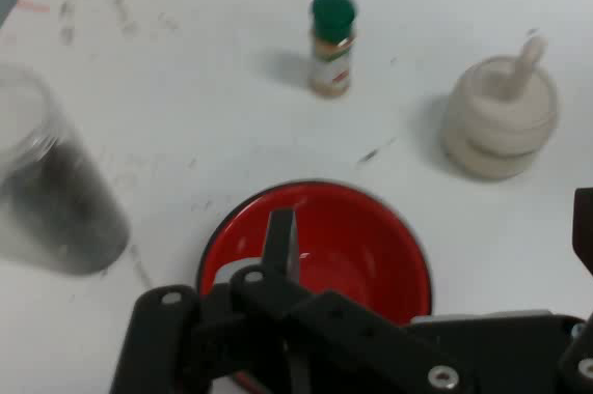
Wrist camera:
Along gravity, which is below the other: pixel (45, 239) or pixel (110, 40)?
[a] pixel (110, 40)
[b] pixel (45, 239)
a
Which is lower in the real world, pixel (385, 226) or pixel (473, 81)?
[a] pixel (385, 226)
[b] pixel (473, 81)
a
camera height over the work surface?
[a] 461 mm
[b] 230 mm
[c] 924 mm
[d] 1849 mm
a
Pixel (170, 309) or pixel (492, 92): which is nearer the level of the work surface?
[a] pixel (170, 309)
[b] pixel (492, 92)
b
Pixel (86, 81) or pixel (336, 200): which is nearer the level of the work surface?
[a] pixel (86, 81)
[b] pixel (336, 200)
a
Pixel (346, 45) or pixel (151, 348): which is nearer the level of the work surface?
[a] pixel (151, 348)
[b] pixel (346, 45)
b
